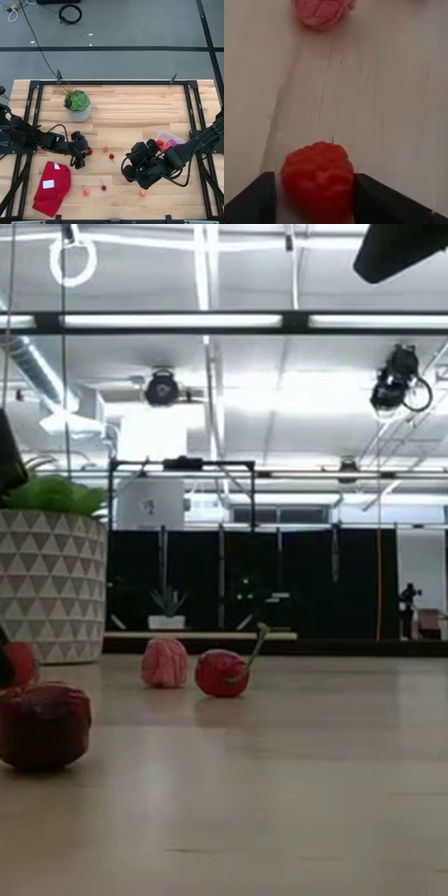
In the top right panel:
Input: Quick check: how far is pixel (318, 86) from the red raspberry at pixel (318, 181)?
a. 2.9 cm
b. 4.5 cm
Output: b. 4.5 cm
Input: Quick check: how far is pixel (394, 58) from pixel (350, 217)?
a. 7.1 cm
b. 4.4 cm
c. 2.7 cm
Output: a. 7.1 cm
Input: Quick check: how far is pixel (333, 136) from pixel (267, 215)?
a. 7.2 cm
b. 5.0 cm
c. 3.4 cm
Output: b. 5.0 cm
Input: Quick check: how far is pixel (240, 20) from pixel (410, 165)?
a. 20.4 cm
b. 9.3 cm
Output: b. 9.3 cm
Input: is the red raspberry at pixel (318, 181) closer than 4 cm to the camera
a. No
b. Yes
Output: a. No
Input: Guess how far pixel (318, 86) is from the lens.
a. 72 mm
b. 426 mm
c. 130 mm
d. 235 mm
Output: c. 130 mm
